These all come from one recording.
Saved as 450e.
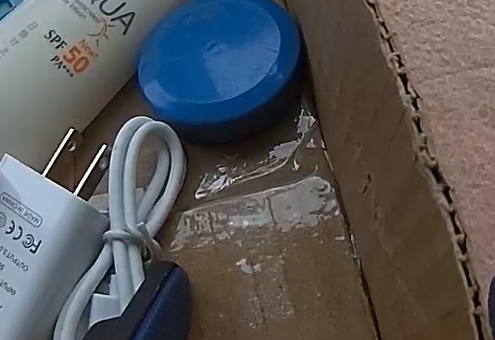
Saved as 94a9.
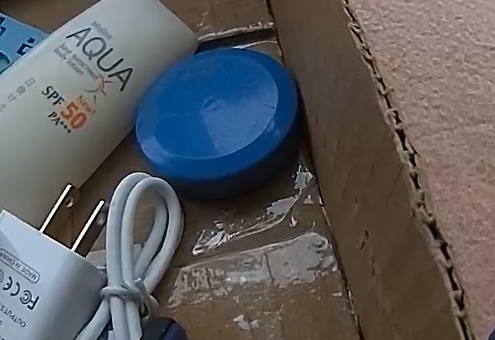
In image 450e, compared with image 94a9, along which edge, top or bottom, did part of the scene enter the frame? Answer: bottom
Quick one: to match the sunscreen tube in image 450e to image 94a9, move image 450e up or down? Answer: down
